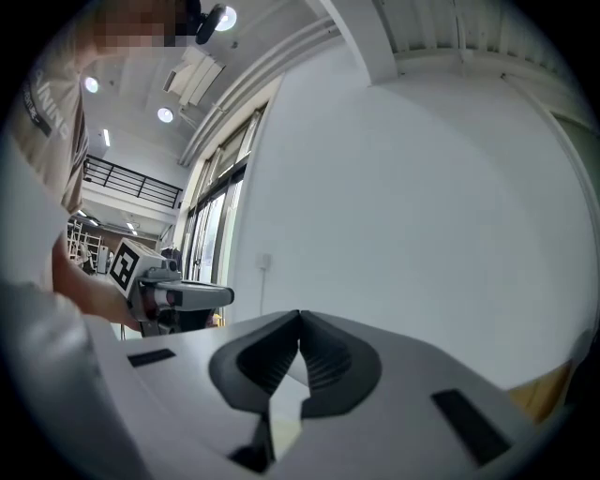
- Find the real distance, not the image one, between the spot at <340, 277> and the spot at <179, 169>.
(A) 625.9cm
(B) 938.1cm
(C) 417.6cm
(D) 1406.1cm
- A
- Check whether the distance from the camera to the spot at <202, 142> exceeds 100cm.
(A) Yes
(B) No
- A
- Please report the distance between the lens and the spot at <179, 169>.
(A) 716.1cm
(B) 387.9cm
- B
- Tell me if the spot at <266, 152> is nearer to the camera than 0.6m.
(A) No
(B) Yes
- A
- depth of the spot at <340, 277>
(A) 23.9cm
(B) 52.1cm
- B
